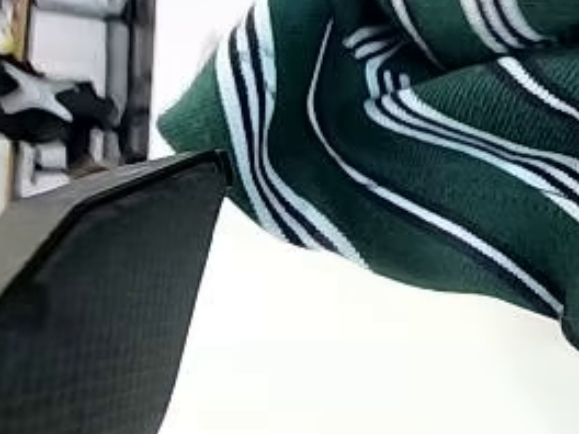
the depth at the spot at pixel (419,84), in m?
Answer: 0.112 m
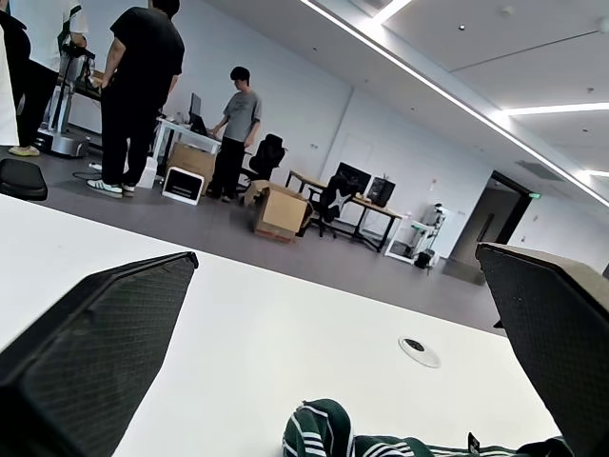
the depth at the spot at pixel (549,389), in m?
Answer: 0.068 m
